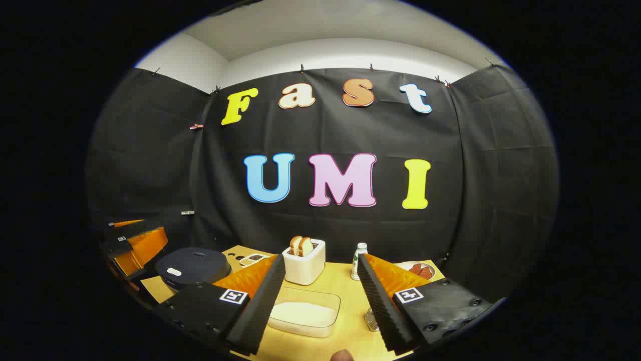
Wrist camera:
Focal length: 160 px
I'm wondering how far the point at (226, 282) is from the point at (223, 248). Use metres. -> 1.037 metres.
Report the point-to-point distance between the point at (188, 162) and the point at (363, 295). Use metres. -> 1.264 metres.
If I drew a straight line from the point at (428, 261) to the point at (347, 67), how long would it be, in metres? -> 1.562 metres.
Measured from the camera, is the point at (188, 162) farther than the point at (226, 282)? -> Yes.
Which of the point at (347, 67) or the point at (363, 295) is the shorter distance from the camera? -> The point at (363, 295).
